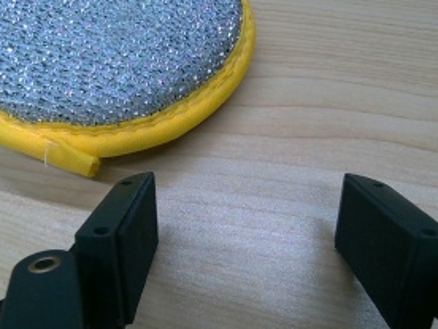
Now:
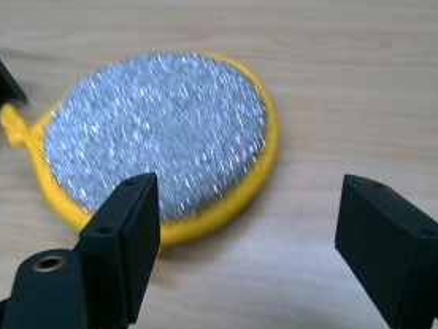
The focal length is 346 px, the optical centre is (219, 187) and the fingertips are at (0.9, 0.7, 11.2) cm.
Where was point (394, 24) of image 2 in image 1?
out of view
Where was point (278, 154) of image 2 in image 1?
[249, 67]
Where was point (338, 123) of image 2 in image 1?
[321, 37]
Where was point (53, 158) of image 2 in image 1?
out of view
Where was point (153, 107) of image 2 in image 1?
out of view
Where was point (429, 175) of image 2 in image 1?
[423, 97]
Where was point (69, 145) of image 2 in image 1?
out of view
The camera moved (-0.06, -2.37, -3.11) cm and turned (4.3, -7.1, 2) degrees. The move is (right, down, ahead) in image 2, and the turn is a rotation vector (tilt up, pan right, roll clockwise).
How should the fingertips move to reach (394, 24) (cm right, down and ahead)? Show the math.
Same point in image 1: out of view, so can't triangulate
Estimated depth ≈ 22.3 cm
Right of the camera ≈ 11.4 cm
Down from the camera ≈ -10.6 cm
From the fingertips = (right, down, depth) − fingertips = (11.4, -10.6, 22.3) − (0.9, 0.7, 11.2) = (10.5, -11.3, 11.1) cm
Between the fingers? no
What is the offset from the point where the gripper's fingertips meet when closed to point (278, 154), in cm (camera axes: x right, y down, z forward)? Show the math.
Same point in image 1: (249, 67)
Lens distortion: small
Without the rotation = (249, 67) rotated by (-4.3, 7.1, -2) degrees = (288, 92)
Shift in y = 92 − 154 = -62 px
Pixels from centre = 92 − 187 = -95 px
Depth = (focal length × move down − pixels from centre × move ahead) / shift = (346 × (-2.37) − (-95) × (-3.11)) / (-62) = (-820.02 − 295.45) / (-62) = -1115.47 / (-62) = 18.0 cm
Right of the camera = (x − centre x) × depth / focal length = (278 − 219) × 18.0 / 346 = 3.1 cm
Down from the camera = (y − centre y) × depth / focal length = (154 − 187) × 18.0 / 346 = -1.7 cm
From the fingertips = (right, down, depth) − fingertips = (3.1, -1.7, 18.0) − (0.9, 0.7, 11.2) = (2.2, -2.4, 6.8) cm
Between the fingers? no
